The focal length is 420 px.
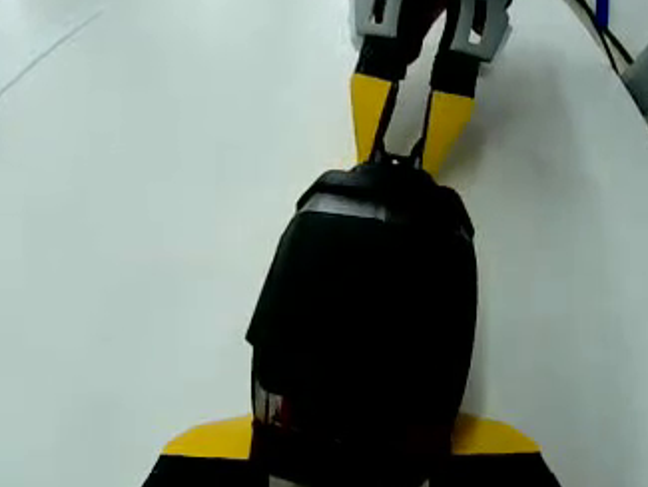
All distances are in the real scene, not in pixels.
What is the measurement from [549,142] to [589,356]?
5.92 inches

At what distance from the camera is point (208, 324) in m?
0.17

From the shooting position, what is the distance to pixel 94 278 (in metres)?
0.18

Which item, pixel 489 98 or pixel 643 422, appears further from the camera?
pixel 489 98

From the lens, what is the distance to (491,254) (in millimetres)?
193

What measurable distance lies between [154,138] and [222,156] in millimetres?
54

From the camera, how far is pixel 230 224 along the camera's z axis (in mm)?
204

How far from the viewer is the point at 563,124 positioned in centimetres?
25.6

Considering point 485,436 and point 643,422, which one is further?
point 643,422

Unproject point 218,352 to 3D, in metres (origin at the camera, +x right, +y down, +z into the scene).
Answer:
(-0.043, 0.044, 0.162)

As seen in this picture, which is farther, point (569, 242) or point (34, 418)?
point (569, 242)

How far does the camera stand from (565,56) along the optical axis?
12.70 inches

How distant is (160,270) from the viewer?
0.610 feet

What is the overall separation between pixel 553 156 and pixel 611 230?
6.3cm

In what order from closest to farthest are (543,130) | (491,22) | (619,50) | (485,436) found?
(485,436) → (491,22) → (543,130) → (619,50)

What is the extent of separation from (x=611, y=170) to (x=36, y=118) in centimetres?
43.2

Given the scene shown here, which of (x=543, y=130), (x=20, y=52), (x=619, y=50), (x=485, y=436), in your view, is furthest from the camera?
(x=619, y=50)

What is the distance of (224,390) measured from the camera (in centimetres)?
15.2

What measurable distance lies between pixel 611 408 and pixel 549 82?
0.854 feet

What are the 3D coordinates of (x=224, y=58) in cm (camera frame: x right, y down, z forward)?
(-8.3, -14.8, 31.2)

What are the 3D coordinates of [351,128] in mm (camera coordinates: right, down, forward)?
(16, -69, 248)

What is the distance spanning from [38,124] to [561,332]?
375 millimetres

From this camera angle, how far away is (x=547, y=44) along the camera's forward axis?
337 millimetres
